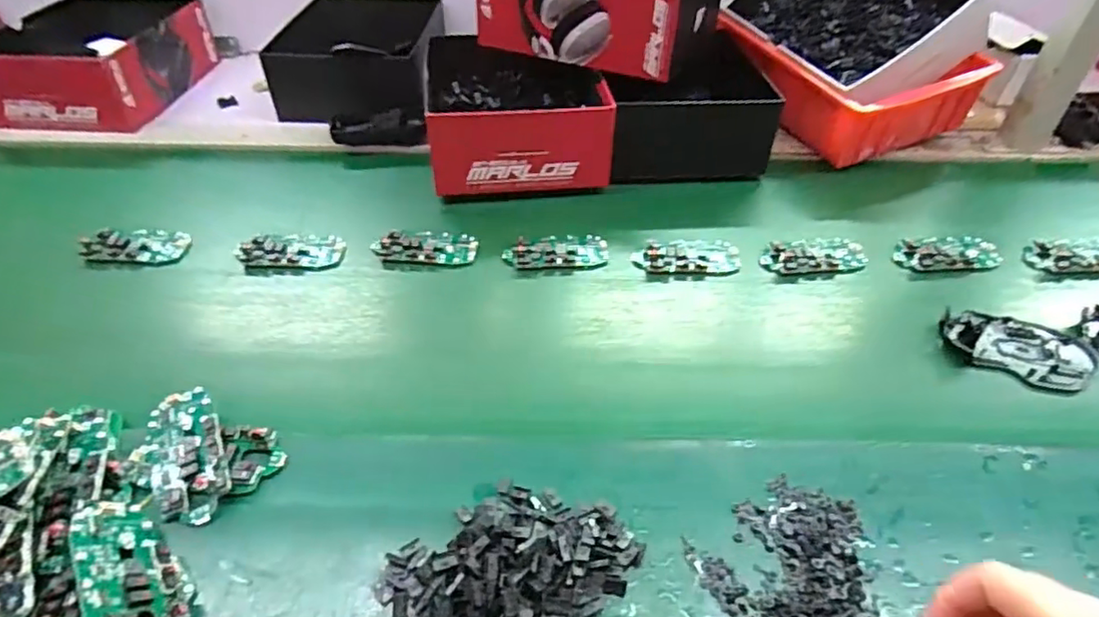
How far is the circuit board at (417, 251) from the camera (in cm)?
59.5
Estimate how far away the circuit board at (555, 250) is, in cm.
59.0
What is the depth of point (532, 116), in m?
0.661
